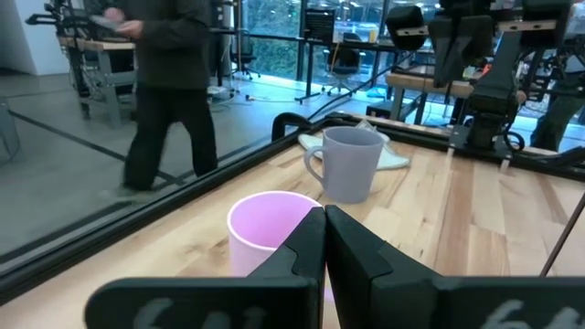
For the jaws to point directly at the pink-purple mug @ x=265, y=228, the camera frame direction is down.
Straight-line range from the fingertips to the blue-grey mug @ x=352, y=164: 312 mm.
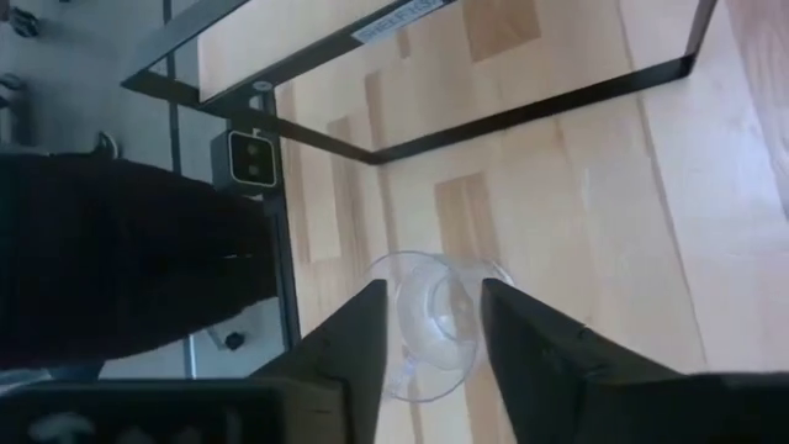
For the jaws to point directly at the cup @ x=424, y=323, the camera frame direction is down.
